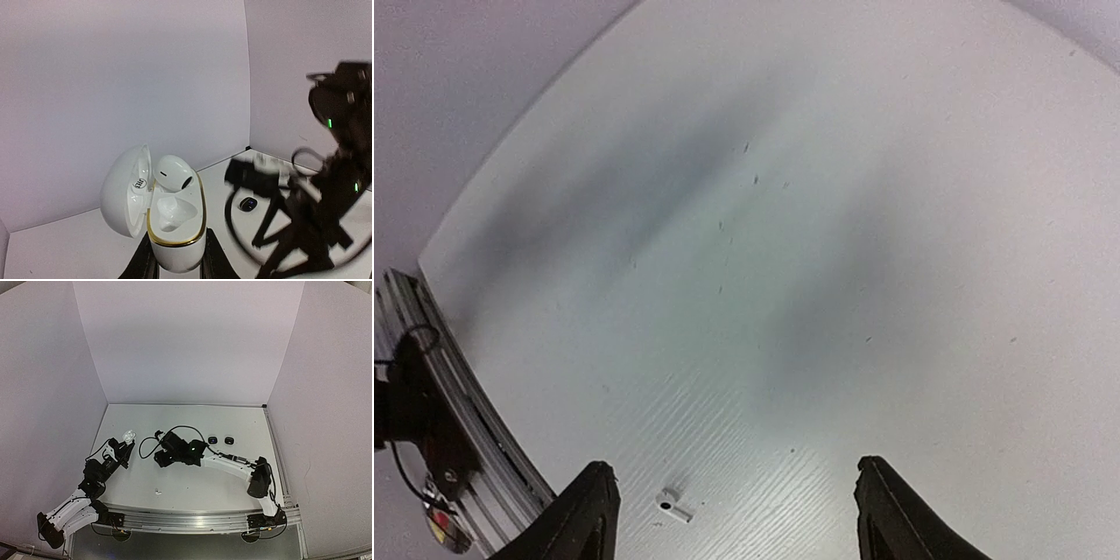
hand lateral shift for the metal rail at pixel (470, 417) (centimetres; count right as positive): -26.6
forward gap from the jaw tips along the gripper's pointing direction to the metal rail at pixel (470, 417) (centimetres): 17.2
